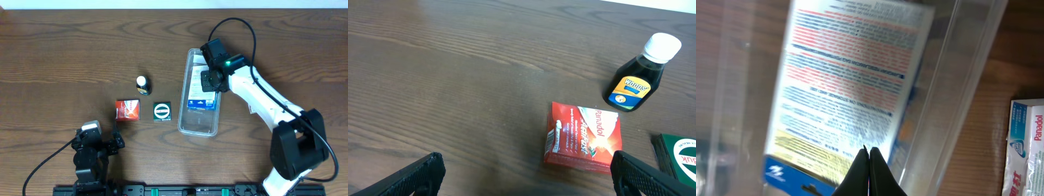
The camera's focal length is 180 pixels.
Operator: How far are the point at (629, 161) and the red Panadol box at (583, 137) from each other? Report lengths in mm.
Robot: Around 125 mm.
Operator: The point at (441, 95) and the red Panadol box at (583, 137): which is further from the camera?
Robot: The point at (441, 95).
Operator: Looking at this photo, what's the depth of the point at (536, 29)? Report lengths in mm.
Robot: Around 391 mm.
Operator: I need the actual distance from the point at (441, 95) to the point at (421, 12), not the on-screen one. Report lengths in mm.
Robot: Around 273 mm.
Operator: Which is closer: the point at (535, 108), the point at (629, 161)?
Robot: The point at (629, 161).
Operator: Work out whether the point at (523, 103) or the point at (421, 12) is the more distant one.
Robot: The point at (421, 12).
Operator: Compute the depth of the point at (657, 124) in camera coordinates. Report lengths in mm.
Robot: Around 252 mm.
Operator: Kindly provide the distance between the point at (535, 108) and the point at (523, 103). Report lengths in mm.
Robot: Around 20 mm.
